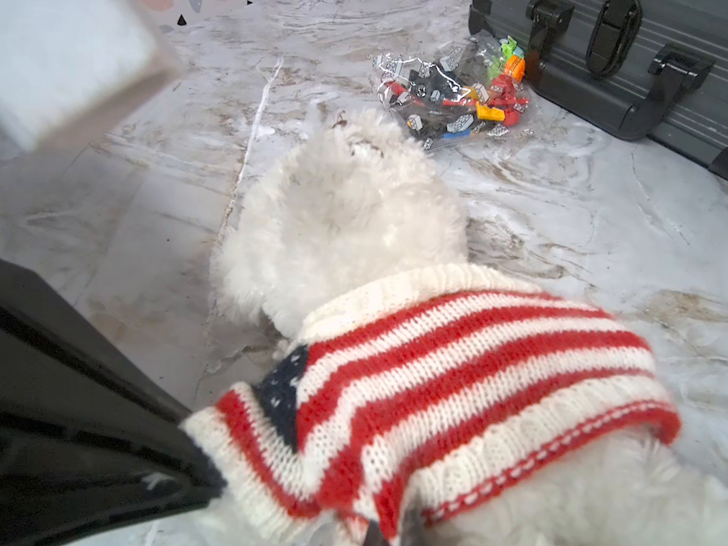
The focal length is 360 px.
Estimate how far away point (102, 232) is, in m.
0.272
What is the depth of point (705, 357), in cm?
21.4
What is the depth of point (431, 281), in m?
0.125
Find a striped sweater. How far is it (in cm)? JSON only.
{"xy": [448, 377], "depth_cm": 10.4}
